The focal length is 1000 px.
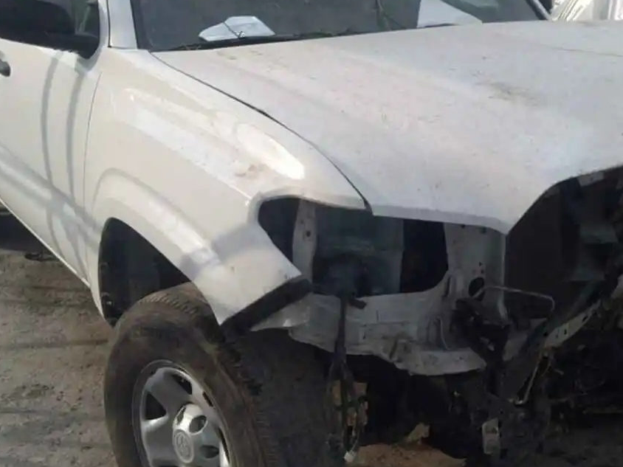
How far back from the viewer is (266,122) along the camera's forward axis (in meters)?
2.60

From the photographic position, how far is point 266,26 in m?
3.45

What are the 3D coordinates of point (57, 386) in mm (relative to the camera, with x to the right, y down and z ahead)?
(-1042, 628, 4291)

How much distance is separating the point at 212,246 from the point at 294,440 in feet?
1.80

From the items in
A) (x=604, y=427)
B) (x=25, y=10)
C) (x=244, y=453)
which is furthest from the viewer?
(x=604, y=427)

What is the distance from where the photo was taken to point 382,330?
2.65 m

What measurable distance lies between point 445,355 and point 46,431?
1.93m

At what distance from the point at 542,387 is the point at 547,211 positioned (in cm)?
54

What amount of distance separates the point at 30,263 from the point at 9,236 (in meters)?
0.50

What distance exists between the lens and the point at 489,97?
277cm

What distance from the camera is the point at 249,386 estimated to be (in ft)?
8.68

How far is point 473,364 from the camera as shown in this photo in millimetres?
2662

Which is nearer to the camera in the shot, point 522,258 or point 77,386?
point 522,258

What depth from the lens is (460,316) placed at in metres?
2.66

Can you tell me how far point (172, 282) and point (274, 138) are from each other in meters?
1.00

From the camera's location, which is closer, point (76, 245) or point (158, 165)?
point (158, 165)

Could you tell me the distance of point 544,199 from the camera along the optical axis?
2.74m

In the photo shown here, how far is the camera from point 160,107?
2968 millimetres

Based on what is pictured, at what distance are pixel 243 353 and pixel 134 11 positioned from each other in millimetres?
1312

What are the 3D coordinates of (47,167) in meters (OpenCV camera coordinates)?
(-0.96, -0.24, 3.77)

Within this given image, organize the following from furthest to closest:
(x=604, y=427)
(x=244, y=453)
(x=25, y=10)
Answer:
1. (x=604, y=427)
2. (x=25, y=10)
3. (x=244, y=453)

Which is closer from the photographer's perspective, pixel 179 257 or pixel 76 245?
pixel 179 257

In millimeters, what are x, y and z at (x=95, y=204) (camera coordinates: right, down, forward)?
(-691, -96, 3314)
